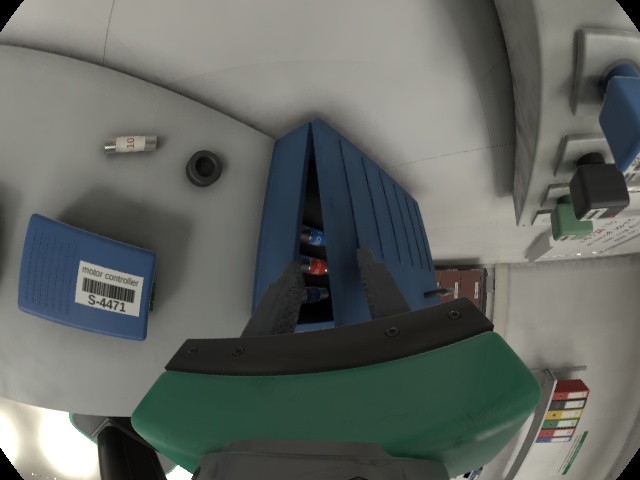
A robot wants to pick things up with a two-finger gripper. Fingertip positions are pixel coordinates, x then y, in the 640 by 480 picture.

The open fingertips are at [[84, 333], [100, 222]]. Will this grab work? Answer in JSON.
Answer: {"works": true}

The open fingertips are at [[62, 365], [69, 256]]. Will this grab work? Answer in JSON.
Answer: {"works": false, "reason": "finger_hits_object"}

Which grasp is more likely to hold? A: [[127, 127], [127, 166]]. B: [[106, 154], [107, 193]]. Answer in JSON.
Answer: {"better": "A", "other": "finger_hits_object"}

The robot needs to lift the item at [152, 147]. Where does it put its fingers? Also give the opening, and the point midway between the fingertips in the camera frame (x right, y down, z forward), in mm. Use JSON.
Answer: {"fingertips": [[129, 164], [131, 129]], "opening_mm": 36, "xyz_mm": [-171, -84, 144]}

